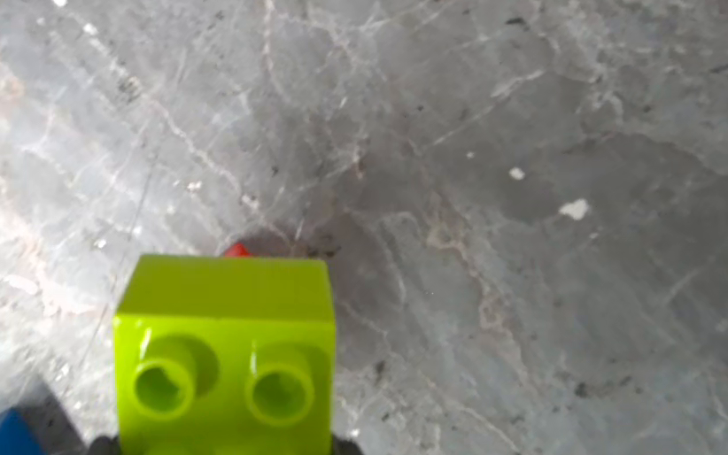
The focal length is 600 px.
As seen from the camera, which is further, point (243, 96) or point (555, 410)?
point (555, 410)

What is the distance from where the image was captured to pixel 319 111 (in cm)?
13.8

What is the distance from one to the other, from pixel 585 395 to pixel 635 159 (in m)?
0.057

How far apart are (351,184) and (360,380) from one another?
0.048m

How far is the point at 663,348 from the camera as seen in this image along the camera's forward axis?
17.2 cm

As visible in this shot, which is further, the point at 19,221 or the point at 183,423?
the point at 19,221

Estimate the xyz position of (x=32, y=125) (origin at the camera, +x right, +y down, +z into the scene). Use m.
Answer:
(-0.079, -0.022, 0.127)

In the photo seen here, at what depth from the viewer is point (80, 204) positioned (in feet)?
0.443

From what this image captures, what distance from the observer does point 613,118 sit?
0.496ft

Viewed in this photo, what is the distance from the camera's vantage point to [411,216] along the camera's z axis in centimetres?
15.0

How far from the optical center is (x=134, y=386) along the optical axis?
0.271 ft

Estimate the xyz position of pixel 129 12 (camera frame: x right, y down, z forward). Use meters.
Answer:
(-0.053, -0.045, 0.123)

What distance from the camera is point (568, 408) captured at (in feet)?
0.569

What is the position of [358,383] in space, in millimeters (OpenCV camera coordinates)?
(-3, 36, 162)

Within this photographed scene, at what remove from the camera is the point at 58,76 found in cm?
12.5

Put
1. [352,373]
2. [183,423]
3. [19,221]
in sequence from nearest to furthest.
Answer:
[183,423], [19,221], [352,373]

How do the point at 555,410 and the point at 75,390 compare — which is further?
the point at 555,410

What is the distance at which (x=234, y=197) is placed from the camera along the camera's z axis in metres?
0.141

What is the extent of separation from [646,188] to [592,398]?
5.2cm

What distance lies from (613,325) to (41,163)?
0.476 ft

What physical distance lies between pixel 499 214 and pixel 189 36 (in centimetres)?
8.4

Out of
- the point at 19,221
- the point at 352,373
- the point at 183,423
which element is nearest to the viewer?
the point at 183,423
